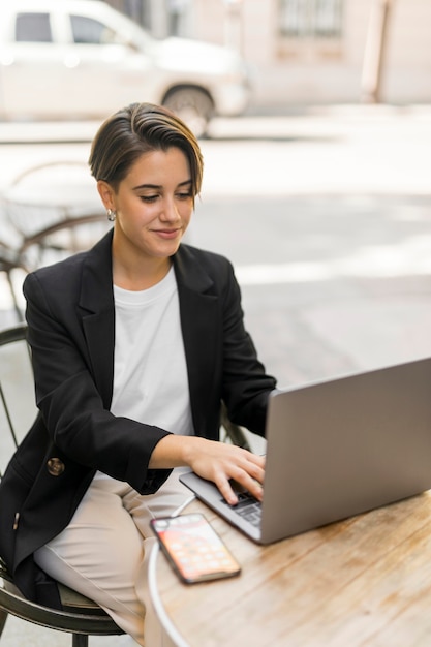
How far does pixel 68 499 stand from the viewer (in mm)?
1536

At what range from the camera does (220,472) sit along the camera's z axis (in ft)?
4.16

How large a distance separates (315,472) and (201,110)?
9591 millimetres

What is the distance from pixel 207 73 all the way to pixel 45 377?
9.06 m

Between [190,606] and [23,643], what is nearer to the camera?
[190,606]

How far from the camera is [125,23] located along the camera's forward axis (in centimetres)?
961

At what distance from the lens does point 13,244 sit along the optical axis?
17.7 ft

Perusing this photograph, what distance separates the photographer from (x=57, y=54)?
9.47 meters

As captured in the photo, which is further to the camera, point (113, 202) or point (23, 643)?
point (23, 643)

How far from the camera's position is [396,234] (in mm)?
6008

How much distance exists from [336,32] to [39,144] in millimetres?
9104

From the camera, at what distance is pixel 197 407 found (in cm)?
164

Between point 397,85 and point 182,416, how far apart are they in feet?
53.3

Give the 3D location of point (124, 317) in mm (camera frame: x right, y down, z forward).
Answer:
(-190, -12, 1599)

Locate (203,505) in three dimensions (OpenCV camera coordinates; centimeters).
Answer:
(-2, 30, 125)

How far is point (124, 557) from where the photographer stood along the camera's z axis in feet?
4.70

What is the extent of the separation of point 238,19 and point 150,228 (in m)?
15.2

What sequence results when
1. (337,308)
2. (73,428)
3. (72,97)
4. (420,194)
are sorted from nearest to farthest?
(73,428) → (337,308) → (420,194) → (72,97)

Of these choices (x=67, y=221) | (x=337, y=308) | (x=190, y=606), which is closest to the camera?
(x=190, y=606)

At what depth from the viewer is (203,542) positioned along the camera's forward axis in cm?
115

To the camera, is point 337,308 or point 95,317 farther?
point 337,308

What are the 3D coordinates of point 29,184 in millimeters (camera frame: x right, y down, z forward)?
(-1736, -1297, 7141)

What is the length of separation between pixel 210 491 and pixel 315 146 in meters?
9.44
